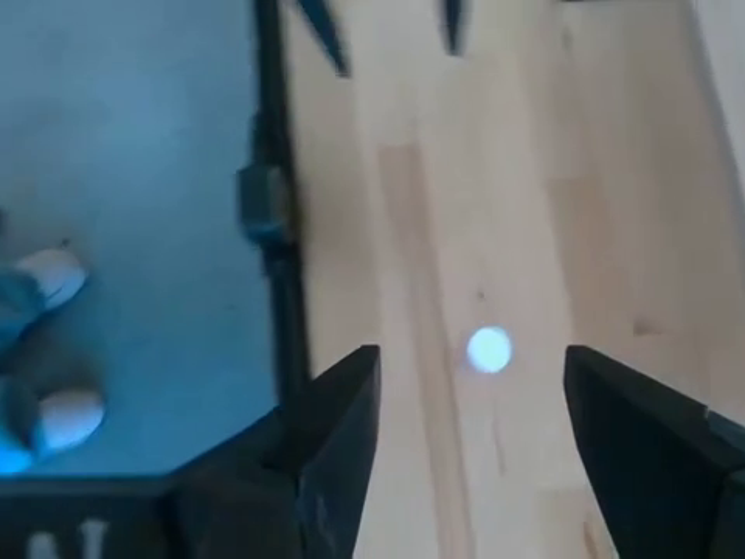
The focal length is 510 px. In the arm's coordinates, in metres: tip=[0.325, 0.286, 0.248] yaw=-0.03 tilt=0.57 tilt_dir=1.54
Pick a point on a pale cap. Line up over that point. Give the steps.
Pale cap: at (488, 350)
Going straight down, the gripper lands at: (447, 382)
Gap right in the picture ≈ 0.022 m
Gap up in the picture ≈ 0.019 m
Picture right, in the arm's axes = (cos(yaw), sin(yaw)) = (cos(-0.03), sin(-0.03)) = (1.000, -0.030)
Picture up, in the arm's axes = (-sin(yaw), cos(yaw)) = (0.030, 1.000)
Move = gap right * picture right + gap up * picture up = 0.022 * (1.000, -0.030) + 0.019 * (0.030, 1.000) = (0.023, 0.018) m
Target = tip + move = (0.325, 0.286) + (0.023, 0.018) = (0.348, 0.304) m
Distance to move = sqrt(0.023^2 + 0.018^2) = 0.029 m
Lined up before the move (within 0.02 m)? 0.029 >= 0.02, so no
